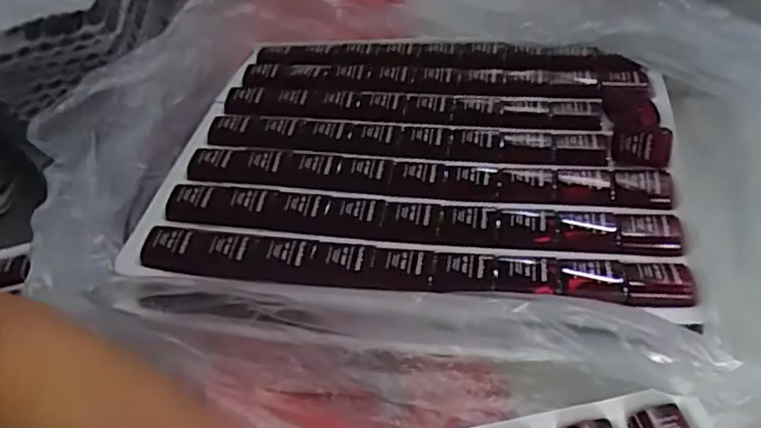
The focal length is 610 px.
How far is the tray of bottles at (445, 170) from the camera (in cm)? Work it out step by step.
Endpoints: (115, 258), (702, 316)
Physical size ≈ 47.3 cm
Apparent size = √((702 - 115)² + (316 - 258)²) = 590 px
Distance from the camera = focal length × physical size / apparent size = 610 × 47.3 / 590 = 48.9 cm
